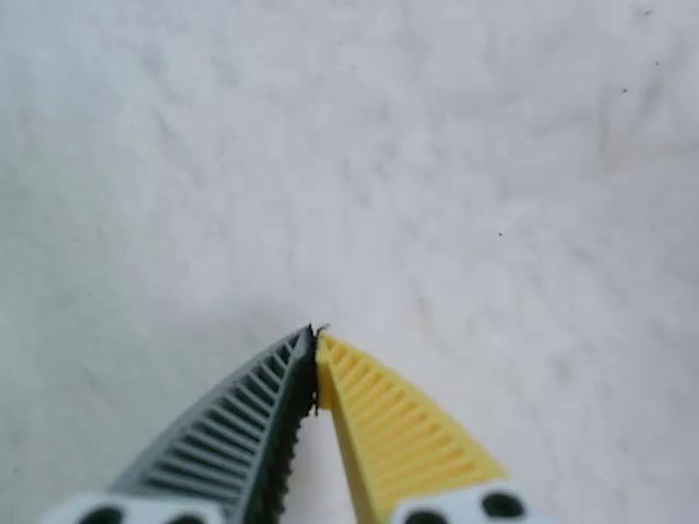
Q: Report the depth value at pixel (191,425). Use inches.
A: About 3.7 in
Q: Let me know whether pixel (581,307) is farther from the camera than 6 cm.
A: Yes
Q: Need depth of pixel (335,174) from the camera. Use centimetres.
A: About 15.7 cm
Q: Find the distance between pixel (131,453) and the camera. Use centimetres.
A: About 14.3 cm
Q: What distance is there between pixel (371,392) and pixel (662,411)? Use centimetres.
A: About 8.9 cm
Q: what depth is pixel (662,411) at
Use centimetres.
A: About 13.8 cm
